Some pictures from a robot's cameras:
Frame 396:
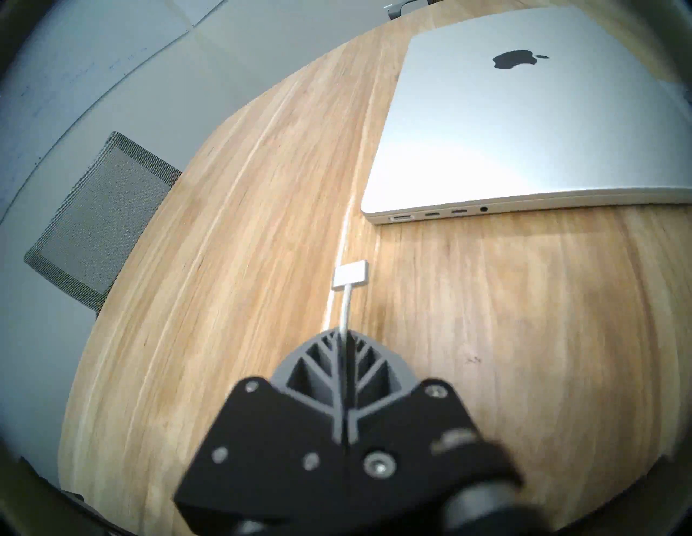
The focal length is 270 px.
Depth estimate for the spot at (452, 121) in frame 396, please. The depth is 17.3 centimetres.
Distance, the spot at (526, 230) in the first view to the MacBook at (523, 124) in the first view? My estimate is 7.0 centimetres.
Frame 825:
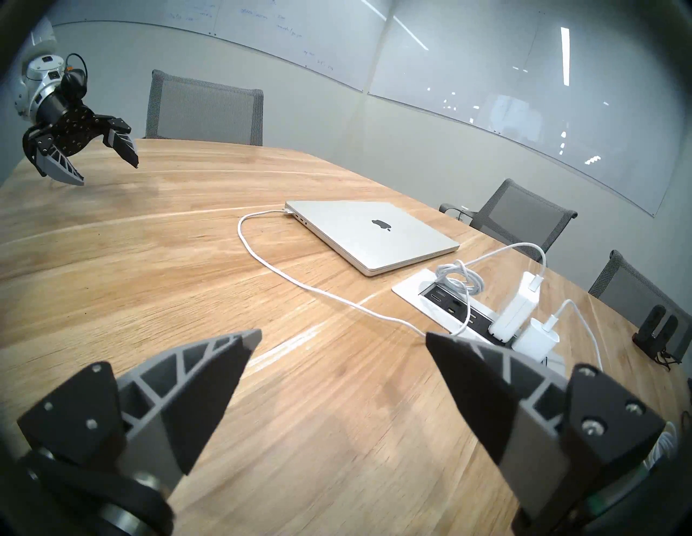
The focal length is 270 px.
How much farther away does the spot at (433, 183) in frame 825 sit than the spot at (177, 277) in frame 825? Depth difference is 224.5 centimetres.
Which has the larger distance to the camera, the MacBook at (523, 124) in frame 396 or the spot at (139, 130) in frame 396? I think the spot at (139, 130) in frame 396.
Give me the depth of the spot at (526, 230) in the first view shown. It's 12.6 centimetres away.
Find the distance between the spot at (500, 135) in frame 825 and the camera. Maybe 205.4 centimetres.
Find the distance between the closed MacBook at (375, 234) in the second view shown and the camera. It's roughly 45.6 centimetres from the lens.
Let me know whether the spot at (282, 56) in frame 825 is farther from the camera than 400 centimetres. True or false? False
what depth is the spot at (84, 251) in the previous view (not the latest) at The camera is 57.2 centimetres from the spot at (84, 251) in the previous view (not the latest).
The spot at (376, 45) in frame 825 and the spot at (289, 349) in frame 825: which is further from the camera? My answer is the spot at (376, 45) in frame 825.
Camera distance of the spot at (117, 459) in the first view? Depth: 18.8 centimetres.
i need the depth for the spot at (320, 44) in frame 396 187.8 centimetres or so.
